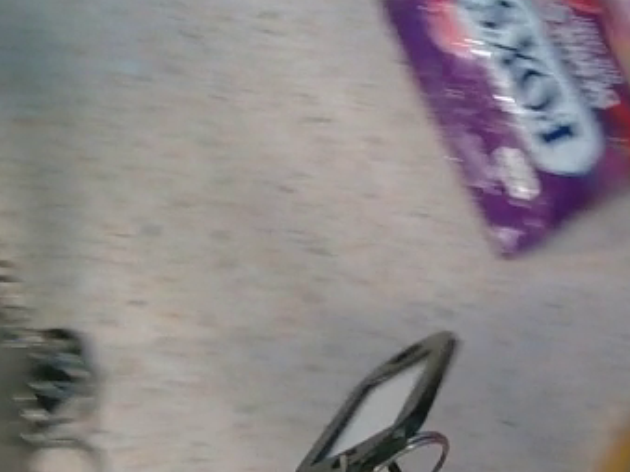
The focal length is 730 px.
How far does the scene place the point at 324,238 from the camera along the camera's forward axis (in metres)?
0.300

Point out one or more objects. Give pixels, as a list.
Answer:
- key tag [380,413]

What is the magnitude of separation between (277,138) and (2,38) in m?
0.115

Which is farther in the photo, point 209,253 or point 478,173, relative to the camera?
point 478,173

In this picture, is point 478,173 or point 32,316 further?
point 478,173

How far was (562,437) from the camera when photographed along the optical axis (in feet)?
0.973

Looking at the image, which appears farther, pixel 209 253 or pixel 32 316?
pixel 209 253

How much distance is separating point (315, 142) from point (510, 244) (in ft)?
0.315

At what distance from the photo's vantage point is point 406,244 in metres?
0.310

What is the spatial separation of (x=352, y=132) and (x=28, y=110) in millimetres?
132

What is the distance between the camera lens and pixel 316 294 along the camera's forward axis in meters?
0.291

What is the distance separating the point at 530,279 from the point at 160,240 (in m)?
0.160

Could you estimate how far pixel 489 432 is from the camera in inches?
11.38

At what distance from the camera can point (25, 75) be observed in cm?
29.2

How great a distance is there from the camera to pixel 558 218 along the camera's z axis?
315mm

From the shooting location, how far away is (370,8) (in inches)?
13.78

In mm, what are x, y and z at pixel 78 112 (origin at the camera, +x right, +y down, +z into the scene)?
(-93, -48, 292)

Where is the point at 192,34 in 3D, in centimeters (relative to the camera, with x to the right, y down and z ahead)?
(-5.2, -8.6, 31.8)
